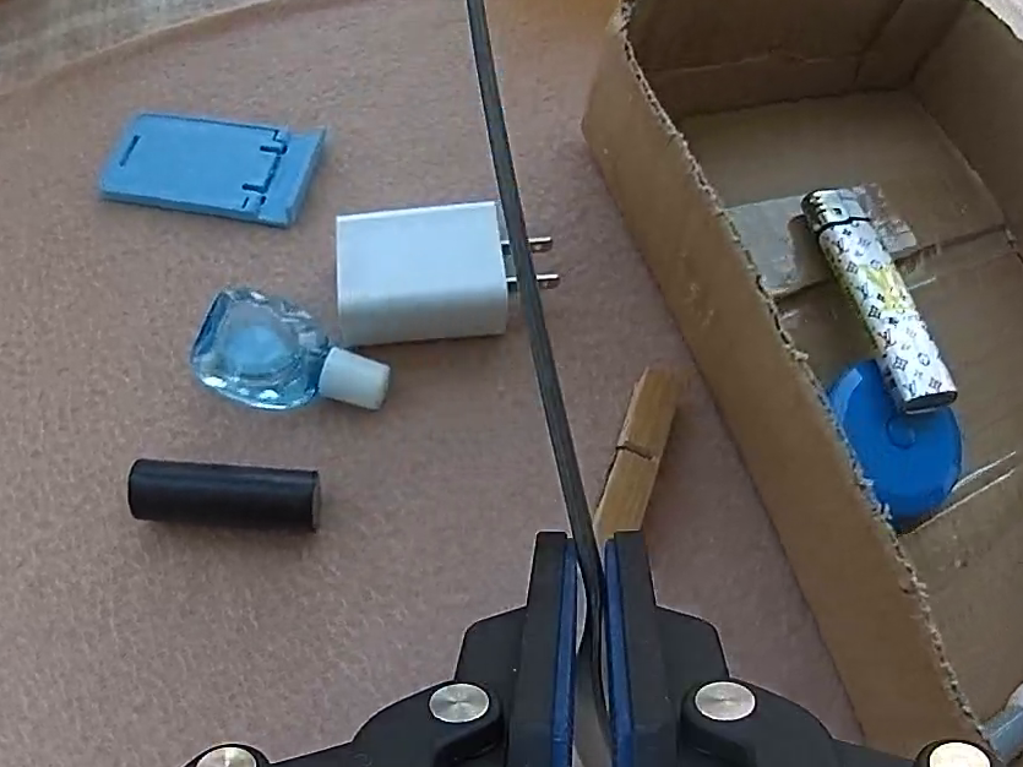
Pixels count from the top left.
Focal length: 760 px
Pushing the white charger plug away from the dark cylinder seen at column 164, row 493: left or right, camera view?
right
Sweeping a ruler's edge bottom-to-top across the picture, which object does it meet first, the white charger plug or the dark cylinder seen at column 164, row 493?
the dark cylinder
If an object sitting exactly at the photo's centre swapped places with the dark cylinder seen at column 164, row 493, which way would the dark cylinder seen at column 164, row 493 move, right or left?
right
